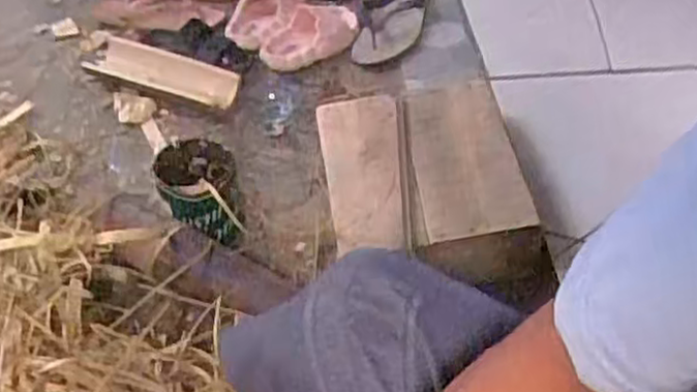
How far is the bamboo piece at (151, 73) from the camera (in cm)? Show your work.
Endpoints: (83, 60), (232, 105)
Actual size ≈ 23.5 cm
Size in pixels = √((232 − 83)² + (105 − 60)²) = 156 px
Focal length ≈ 780 px
Distance = focal length × actual size ÷ size in pixels = 780 × 23.5 ÷ 156 = 117.5 cm
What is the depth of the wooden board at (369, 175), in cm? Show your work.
Endpoints: (359, 97), (381, 248)
Actual size ≈ 18.9 cm
Size in pixels = √((381 − 359)² + (248 − 97)²) = 153 px
Distance = focal length × actual size ÷ size in pixels = 780 × 18.9 ÷ 153 = 96.4 cm
